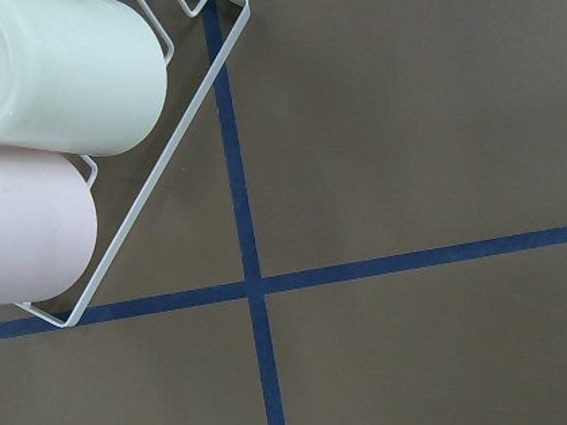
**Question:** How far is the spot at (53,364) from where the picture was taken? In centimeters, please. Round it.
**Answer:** The depth of the spot at (53,364) is 37 centimeters.

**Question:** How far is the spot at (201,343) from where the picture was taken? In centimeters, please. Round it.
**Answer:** The depth of the spot at (201,343) is 37 centimeters.

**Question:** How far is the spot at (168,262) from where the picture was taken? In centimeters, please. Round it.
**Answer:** The depth of the spot at (168,262) is 38 centimeters.

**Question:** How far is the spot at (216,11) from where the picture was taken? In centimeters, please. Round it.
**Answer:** The depth of the spot at (216,11) is 40 centimeters.

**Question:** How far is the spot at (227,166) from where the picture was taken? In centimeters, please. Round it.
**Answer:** The depth of the spot at (227,166) is 39 centimeters.

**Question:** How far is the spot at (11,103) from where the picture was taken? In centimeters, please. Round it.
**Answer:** The depth of the spot at (11,103) is 24 centimeters.

